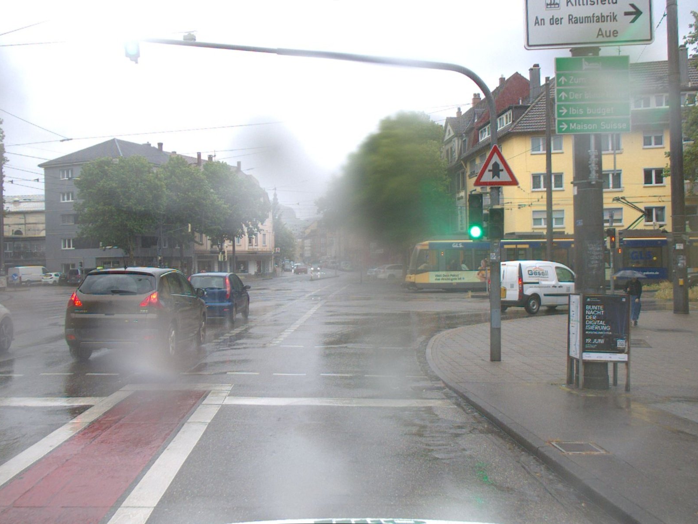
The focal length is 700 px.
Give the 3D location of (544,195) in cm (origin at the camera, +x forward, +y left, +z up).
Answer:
(1001, -276, 89)

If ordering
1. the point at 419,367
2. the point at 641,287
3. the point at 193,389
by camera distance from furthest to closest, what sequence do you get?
1. the point at 641,287
2. the point at 419,367
3. the point at 193,389

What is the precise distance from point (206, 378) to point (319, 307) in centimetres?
1826

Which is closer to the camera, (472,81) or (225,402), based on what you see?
(225,402)

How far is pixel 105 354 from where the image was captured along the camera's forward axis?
1131 centimetres

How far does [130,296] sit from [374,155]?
2522 inches

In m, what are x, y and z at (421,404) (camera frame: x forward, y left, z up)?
(8.65, -0.89, -1.65)

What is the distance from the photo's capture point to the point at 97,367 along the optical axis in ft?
37.0

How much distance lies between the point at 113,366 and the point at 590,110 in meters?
8.16

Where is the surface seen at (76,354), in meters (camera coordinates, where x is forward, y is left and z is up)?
(11.52, 4.49, -1.45)

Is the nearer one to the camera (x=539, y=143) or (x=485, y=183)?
(x=539, y=143)

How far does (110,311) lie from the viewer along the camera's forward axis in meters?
11.4

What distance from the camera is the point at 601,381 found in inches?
373

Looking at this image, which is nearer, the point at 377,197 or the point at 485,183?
the point at 485,183

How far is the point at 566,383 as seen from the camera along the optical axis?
33.8ft

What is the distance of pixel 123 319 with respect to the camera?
37.6 feet

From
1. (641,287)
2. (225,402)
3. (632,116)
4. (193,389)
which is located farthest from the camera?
(641,287)

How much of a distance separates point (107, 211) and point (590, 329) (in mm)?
70318

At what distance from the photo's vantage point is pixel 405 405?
8.64 m

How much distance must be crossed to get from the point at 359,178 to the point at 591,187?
63.3m

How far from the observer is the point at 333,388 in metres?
9.45

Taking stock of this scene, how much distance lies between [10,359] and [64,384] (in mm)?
2106

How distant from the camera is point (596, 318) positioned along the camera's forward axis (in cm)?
956
